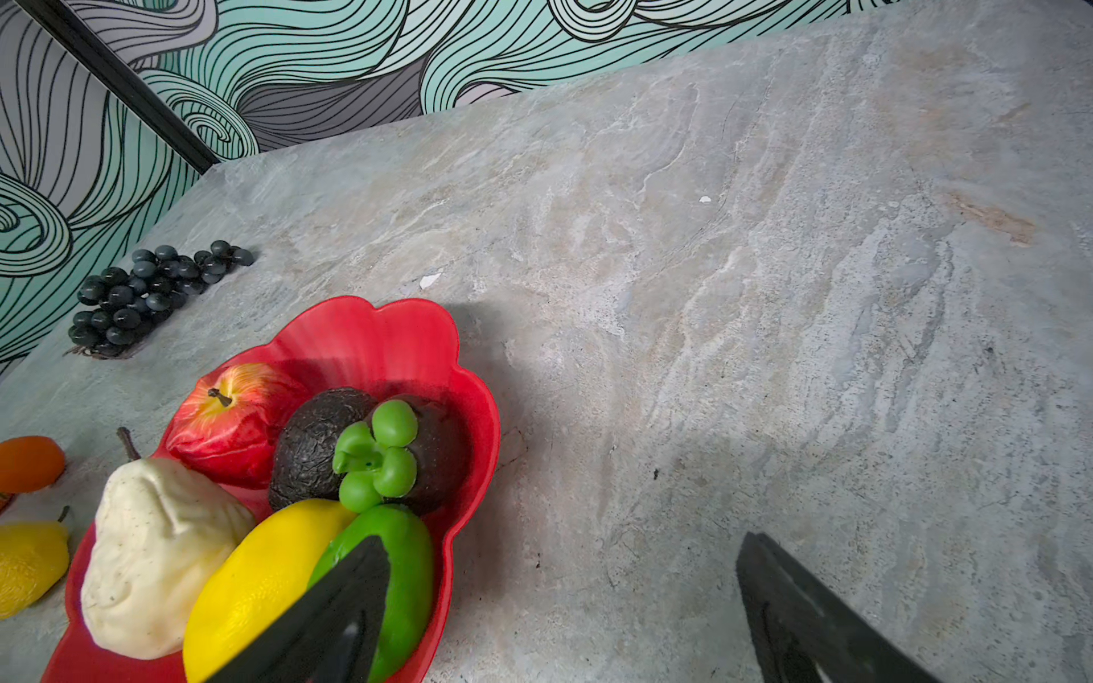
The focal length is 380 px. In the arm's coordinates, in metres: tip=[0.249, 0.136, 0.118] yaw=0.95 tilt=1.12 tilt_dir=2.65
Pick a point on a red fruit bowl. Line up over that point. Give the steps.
Red fruit bowl: at (385, 352)
Where the gripper would land: (617, 597)
Error right in the image ≈ -0.149 m
Error up in the image ≈ 0.139 m
Image right, in the arm's axes = (cos(yaw), sin(yaw)) = (cos(0.95), sin(0.95)) = (0.582, 0.813)
Image up, in the arm's axes = (-sin(yaw), cos(yaw)) = (-0.813, 0.582)
Move = error right × image right + error up × image up = -0.149 × (0.582, 0.813) + 0.139 × (-0.813, 0.582) = (-0.200, -0.040) m
Target = tip + move = (0.249, 0.136) + (-0.200, -0.040) = (0.049, 0.096) m
Distance to move = √((-0.200)² + (-0.040)²) = 0.204 m
Already lined up (within 0.02 m)? 0.204 ≥ 0.02, so no
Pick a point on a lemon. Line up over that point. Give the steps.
Lemon: at (259, 581)
Where the gripper would land: (617, 597)
Error right in the image ≈ -0.146 m
Error up in the image ≈ 0.004 m
Image right, in the arm's axes = (cos(yaw), sin(yaw)) = (cos(0.95), sin(0.95)) = (0.582, 0.813)
Image up, in the arm's axes = (-sin(yaw), cos(yaw)) = (-0.813, 0.582)
Move = error right × image right + error up × image up = -0.146 × (0.582, 0.813) + 0.004 × (-0.813, 0.582) = (-0.088, -0.116) m
Target = tip + move = (0.249, 0.136) + (-0.088, -0.116) = (0.161, 0.020) m
Distance to move = √((-0.088)² + (-0.116)²) = 0.146 m
Already lined up (within 0.02 m)? 0.146 ≥ 0.02, so no
